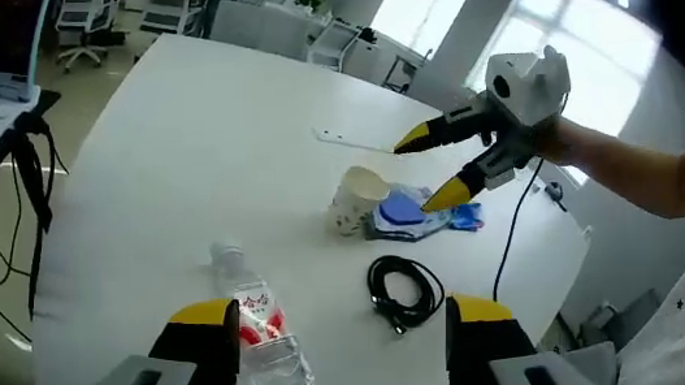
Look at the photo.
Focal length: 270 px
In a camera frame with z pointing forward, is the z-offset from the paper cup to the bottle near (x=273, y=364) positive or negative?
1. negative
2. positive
1

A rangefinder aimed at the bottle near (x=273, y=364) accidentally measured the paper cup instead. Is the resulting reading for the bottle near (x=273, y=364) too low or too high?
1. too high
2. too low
1

